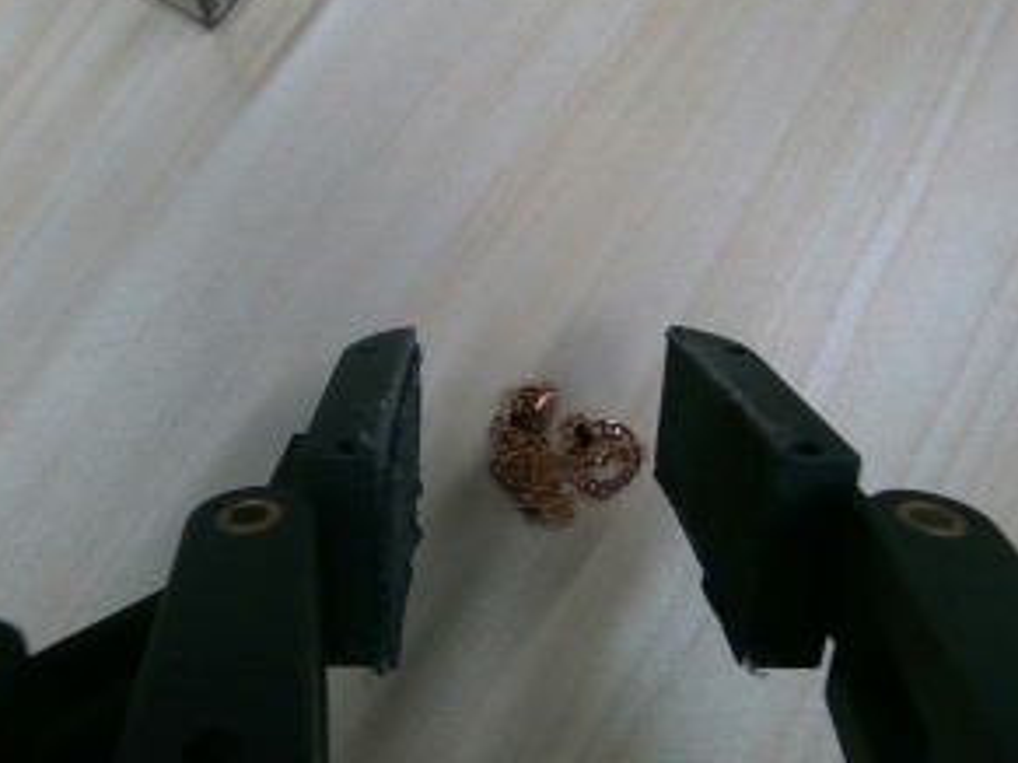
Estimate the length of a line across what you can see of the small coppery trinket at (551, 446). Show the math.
Physical size: about 2.2 cm
Edges: (507, 403), (604, 499)
Size in pixels = sqrt((604 - 507)^2 + (499 - 403)^2) = 136 px
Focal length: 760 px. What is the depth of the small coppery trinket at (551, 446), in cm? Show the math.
Distance from the camera = focal length * physical size / size in pixels = 760 * 2.2 / 136 = 12.3 cm
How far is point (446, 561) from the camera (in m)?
0.120
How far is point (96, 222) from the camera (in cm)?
12.5
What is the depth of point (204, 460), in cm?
12.0
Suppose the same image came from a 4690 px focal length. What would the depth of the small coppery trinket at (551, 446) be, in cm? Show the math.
Distance from the camera = focal length * physical size / size in pixels = 4690 * 2.2 / 136 = 75.9 cm
